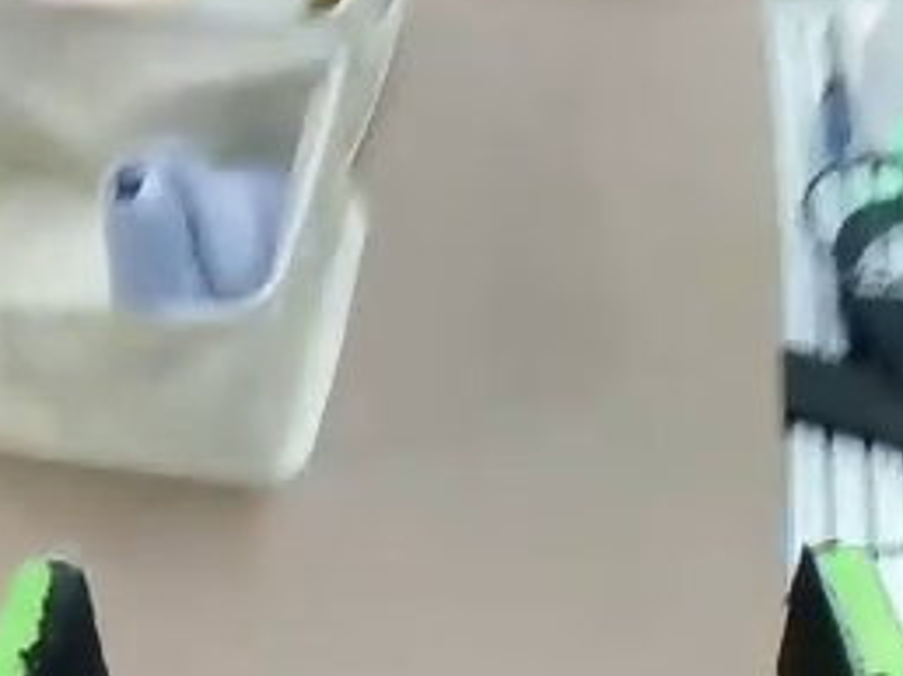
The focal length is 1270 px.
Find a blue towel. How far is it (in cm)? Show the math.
Pixel: (194, 229)
Edge pixels: (196, 155), (196, 309)
Span in the image = 309 − 155 = 154 px
Real span ≈ 7.4 cm
Depth = focal length × real span / span in the image = 1270 × 7.4 / 154 = 61.0 cm
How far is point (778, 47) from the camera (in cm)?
117.1
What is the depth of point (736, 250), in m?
0.796
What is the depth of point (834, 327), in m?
0.940
